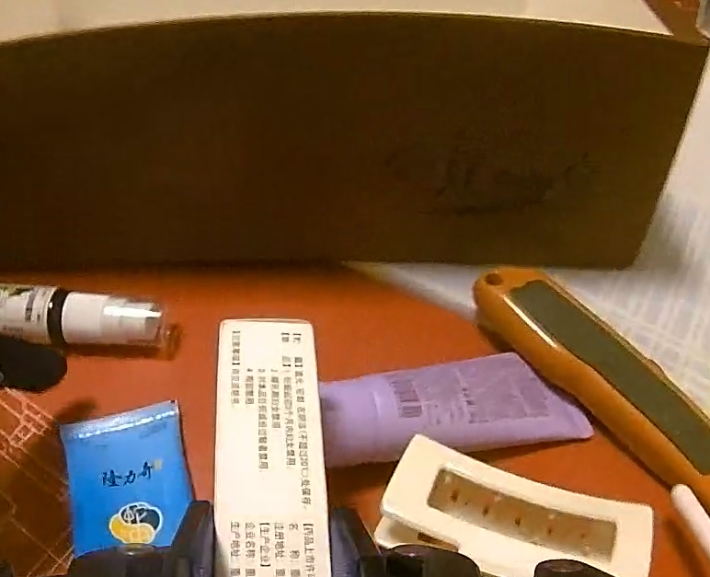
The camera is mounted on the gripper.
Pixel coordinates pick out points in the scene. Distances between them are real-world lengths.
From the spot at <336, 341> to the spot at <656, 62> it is 16 centimeters.
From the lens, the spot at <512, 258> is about 30 centimeters away.
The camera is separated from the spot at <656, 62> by 22 centimeters.
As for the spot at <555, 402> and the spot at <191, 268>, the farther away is the spot at <191, 268>.
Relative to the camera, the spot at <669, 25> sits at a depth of 24 centimeters.
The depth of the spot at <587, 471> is 24 centimeters.
